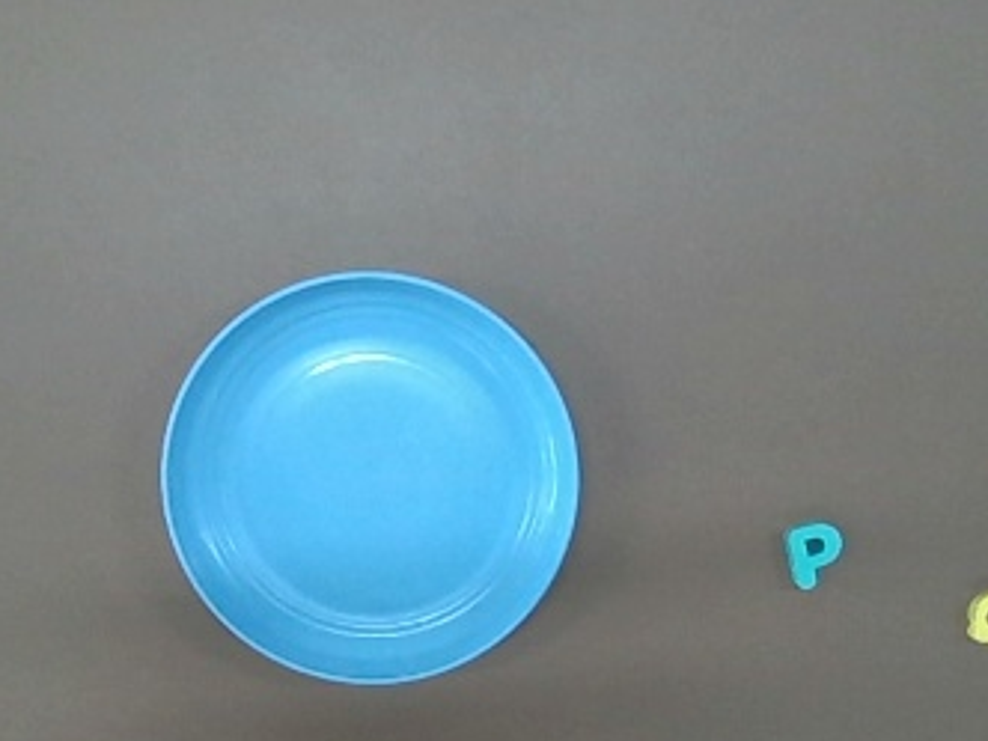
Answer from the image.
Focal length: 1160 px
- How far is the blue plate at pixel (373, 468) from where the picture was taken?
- 0.563 meters
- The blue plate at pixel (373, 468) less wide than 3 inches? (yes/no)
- no
